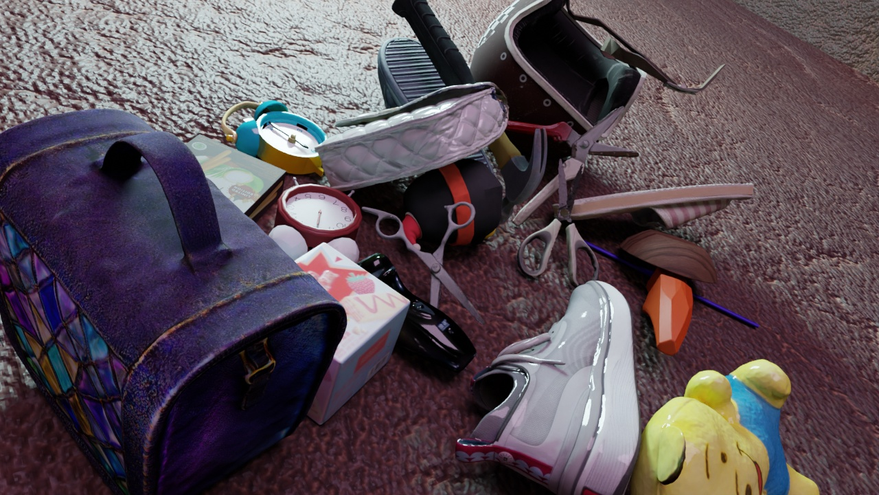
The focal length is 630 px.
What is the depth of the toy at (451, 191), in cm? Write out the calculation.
Edge pixels: (403, 203), (502, 203)
True span across the view ~ 10.7 cm
Span in pixels = 502 - 403 = 99 px
Depth = focal length * true span / span in pixels = 630 * 10.7 / 99 = 68.1 cm
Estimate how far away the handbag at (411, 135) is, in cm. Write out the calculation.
Edge pixels: (322, 167), (508, 107)
True span across the view ~ 21.3 cm
Span in pixels = sqrt((508 - 322)**2 + (167 - 107)**2) = 195 px
Depth = focal length * true span / span in pixels = 630 * 21.3 / 195 = 68.8 cm
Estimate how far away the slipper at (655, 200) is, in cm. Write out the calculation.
Edge pixels: (570, 213), (753, 195)
True span across the view ~ 23.6 cm
Span in pixels = sqrt((753 - 570)**2 + (213 - 195)**2) = 184 px
Depth = focal length * true span / span in pixels = 630 * 23.6 / 184 = 80.8 cm
